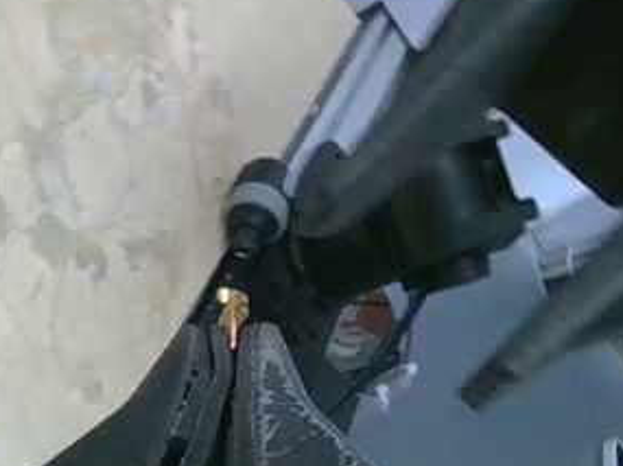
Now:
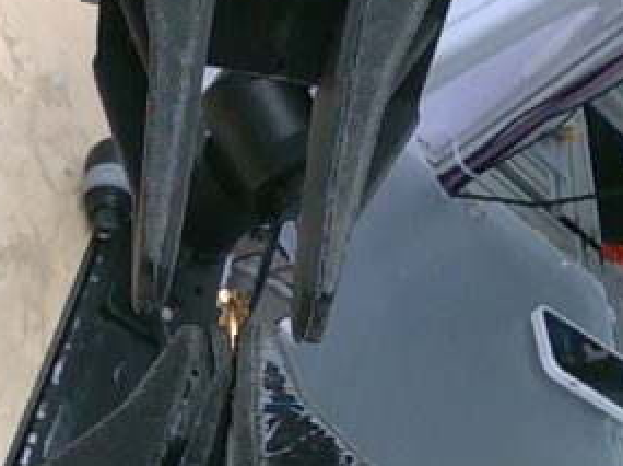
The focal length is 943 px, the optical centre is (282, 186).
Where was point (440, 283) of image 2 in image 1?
[527, 388]
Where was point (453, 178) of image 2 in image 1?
[559, 285]
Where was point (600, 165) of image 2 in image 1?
out of view
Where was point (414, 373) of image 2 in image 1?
out of view
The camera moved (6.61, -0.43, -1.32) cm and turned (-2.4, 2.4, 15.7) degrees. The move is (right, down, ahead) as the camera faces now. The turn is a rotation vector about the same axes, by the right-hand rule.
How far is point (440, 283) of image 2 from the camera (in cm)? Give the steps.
Same point in image 1: (527, 388)
Lens distortion: small
With the camera's turn undone = (527, 388) rotated by (2.4, -2.4, -15.7) degrees = (523, 279)
Disparity in x = 523 − 440 = 83 px
Pixels from centre = 523 − 282 = 241 px
Depth = (focal length × move right − pixels from centre × move ahead) / disparity = (943 × 6.61 − 241 × (-1.32)) / 83 = (6233.23 − (-318.12)) / 83 = 6551.35 / 83 = 78.9 cm
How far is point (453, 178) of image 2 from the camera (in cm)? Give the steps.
Same point in image 1: (559, 285)
Lens distortion: small
With the camera's turn undone = (559, 285) rotated by (2.4, -2.4, -15.7) degrees = (527, 173)
Disparity in x = 527 − 453 = 74 px
Pixels from centre = 527 − 282 = 245 px
Depth = (focal length × move right − pixels from centre × move ahead) / disparity = (943 × 6.61 − 245 × (-1.32)) / 74 = (6233.23 − (-323.4)) / 74 = 6556.63 / 74 = 88.6 cm
